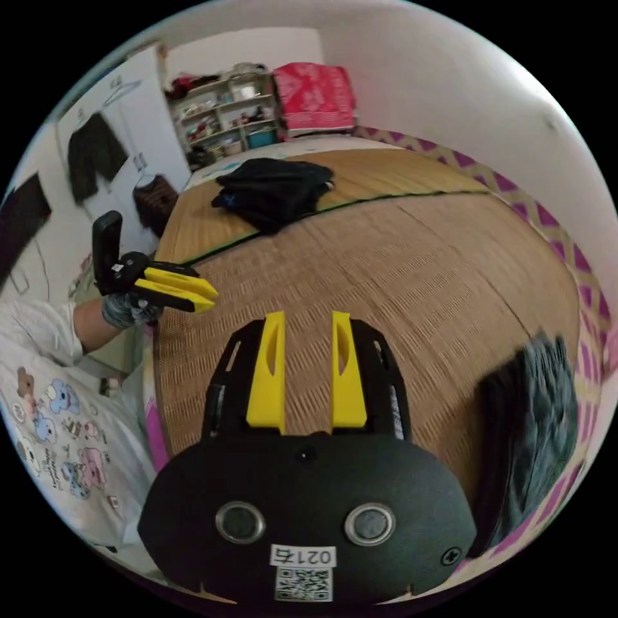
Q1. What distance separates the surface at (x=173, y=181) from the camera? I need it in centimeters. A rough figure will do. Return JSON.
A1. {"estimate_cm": 137}

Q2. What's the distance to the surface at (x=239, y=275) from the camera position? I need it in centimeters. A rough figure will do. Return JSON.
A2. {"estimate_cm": 37}

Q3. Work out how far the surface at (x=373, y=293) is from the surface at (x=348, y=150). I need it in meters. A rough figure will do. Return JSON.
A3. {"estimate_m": 1.44}

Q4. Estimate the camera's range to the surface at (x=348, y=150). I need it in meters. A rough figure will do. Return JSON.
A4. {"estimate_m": 1.06}

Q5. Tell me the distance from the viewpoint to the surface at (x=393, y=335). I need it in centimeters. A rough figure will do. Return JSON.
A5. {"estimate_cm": 28}

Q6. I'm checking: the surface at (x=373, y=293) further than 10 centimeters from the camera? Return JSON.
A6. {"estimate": true}

